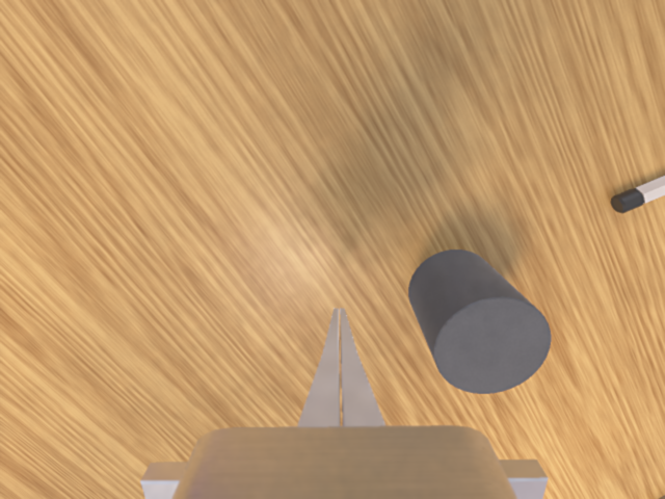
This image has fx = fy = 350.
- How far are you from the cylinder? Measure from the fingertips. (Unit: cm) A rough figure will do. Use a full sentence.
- The distance separating the cylinder from the fingertips is 7 cm.
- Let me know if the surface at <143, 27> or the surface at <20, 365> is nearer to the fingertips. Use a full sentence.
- Given the surface at <143, 27> and the surface at <20, 365>, the closer one to the gripper is the surface at <143, 27>.
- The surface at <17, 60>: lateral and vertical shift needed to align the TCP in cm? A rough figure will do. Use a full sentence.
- Pointing the fingers straight at the surface at <17, 60> calls for a shift of 16 cm to the left and 12 cm up.
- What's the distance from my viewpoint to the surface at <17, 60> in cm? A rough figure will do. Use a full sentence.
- From the lens, the surface at <17, 60> is about 17 cm away.
